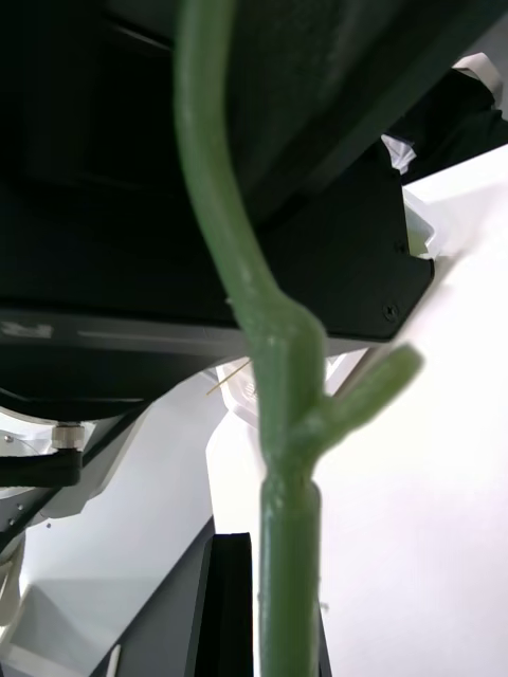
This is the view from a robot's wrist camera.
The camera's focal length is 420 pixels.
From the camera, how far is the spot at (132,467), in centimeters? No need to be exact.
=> 243
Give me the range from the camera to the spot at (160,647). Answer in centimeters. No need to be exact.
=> 216
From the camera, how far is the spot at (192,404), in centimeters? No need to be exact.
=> 242
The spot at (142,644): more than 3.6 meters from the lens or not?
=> No.
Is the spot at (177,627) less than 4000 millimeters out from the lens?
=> Yes.
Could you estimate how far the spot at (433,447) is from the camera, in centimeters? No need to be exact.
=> 37
